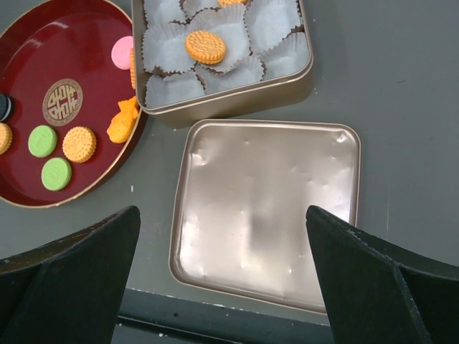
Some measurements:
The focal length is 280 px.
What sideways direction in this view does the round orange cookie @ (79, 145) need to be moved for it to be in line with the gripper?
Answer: right
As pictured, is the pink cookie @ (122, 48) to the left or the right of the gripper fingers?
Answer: left
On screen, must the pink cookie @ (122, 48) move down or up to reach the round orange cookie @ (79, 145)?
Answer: down
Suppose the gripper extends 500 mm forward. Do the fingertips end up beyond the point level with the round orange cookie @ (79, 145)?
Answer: yes
